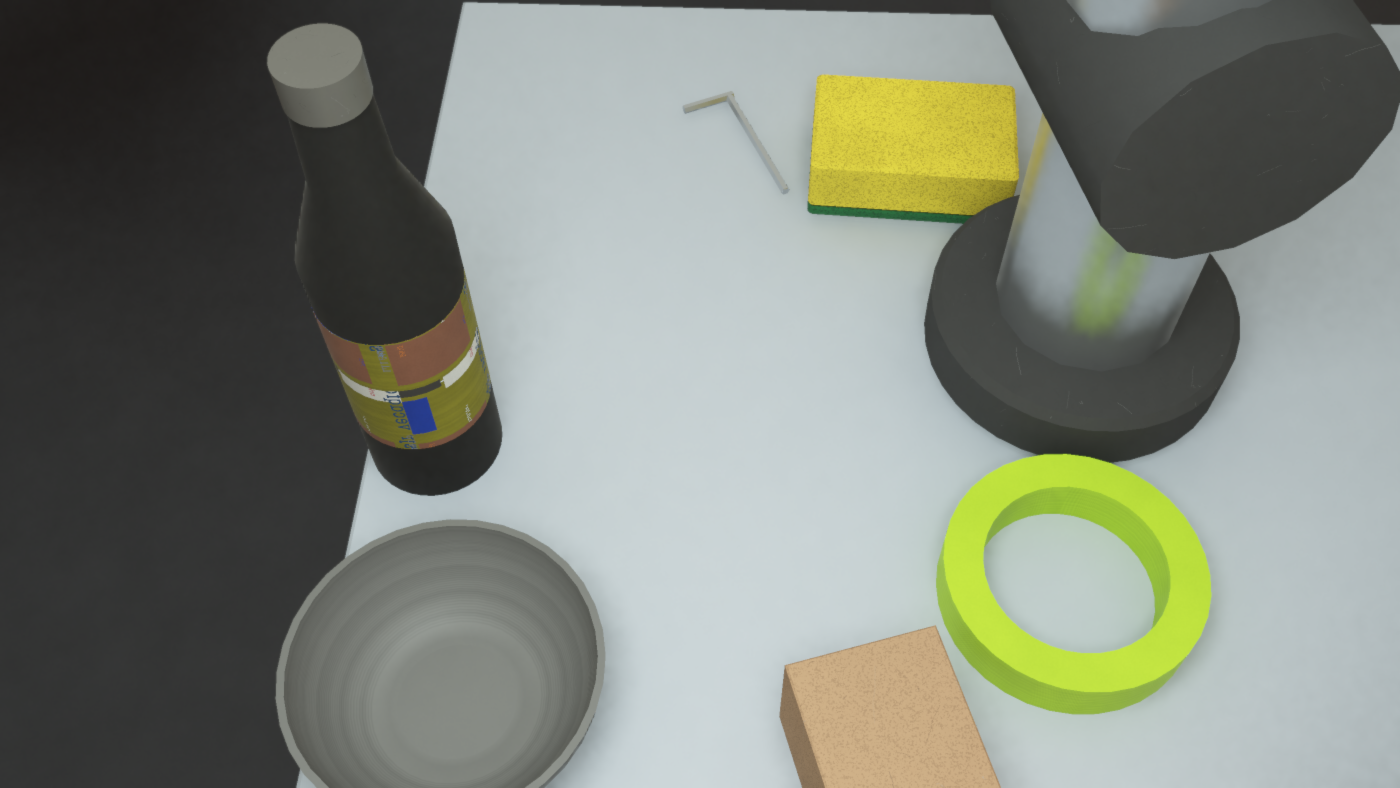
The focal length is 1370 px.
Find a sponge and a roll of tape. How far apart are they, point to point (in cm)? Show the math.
Sponge: pixel (911, 148), depth ≈ 67.7 cm
Roll of tape: pixel (1111, 510), depth ≈ 58.7 cm
Difference in the image plane ≈ 18.6 cm
Depth difference = 67.7 − 58.7 = 9.0 cm
Total distance = √(difference in the image plane² + depth difference²) = √(18.6² + 9.0²) = 20.7 cm
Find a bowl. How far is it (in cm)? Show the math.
Location: (442, 663)
Edges: (281, 653), (604, 653)
Span in the image = 604 − 281 = 323 px
Physical span ≈ 12.4 cm
Distance from the camera = focal length × physical span ÷ span in the image = 1370 × 12.4 ÷ 323 = 52.6 cm
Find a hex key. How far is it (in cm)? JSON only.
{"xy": [746, 128], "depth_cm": 73.1}
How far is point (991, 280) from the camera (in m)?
0.633
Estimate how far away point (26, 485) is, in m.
1.442
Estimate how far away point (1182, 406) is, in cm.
59.5
